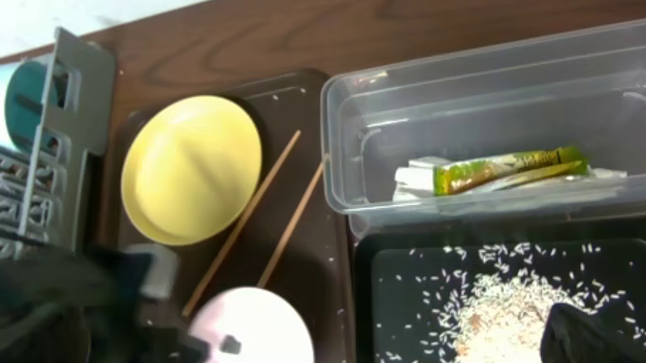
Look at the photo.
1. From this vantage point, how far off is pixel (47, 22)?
I'd say 66.1cm.
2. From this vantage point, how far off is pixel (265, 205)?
I'd say 51.7cm.
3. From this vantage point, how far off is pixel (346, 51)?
I'd say 55.5cm.
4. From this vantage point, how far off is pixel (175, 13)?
I'd say 65.4cm.
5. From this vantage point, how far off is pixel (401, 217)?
I'd say 43.7cm.
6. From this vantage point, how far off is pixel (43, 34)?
I'd say 68.6cm.
